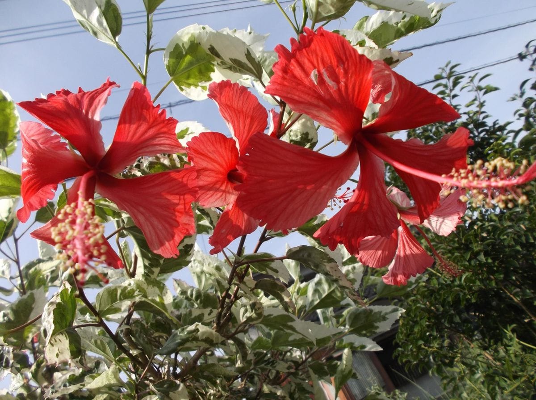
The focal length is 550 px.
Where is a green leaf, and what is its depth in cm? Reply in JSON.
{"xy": [209, 59], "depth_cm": 36.4}
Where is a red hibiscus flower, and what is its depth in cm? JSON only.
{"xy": [343, 112], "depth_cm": 28.2}
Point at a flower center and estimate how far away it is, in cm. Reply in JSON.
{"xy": [492, 183], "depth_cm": 26.0}
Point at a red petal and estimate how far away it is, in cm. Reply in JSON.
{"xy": [289, 180], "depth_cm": 27.6}
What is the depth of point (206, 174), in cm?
30.2
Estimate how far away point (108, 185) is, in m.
0.302
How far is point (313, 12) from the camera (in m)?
0.325
